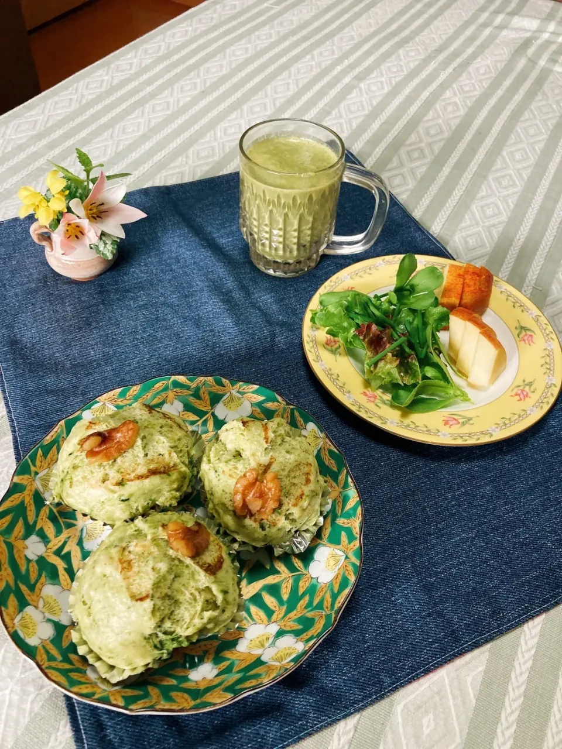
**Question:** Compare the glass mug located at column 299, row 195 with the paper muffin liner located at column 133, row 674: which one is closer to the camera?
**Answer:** the paper muffin liner

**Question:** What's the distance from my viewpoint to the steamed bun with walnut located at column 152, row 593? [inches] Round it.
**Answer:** 13 inches

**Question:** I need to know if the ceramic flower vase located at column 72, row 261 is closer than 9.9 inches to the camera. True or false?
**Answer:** false

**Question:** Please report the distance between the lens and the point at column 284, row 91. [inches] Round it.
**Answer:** 27 inches

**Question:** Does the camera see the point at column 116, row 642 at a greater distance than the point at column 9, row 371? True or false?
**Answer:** false

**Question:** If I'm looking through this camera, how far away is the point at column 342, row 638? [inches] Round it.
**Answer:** 15 inches

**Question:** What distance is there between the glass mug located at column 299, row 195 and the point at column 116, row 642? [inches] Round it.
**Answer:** 11 inches

